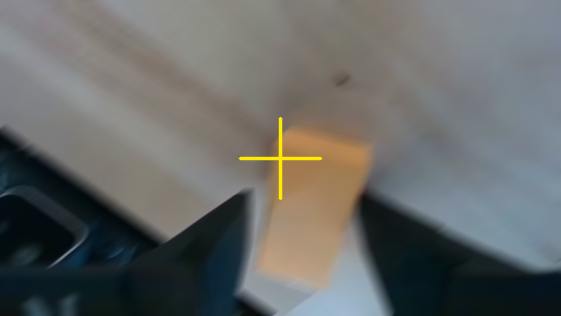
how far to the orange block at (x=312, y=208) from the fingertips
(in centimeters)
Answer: 1.0 centimeters.
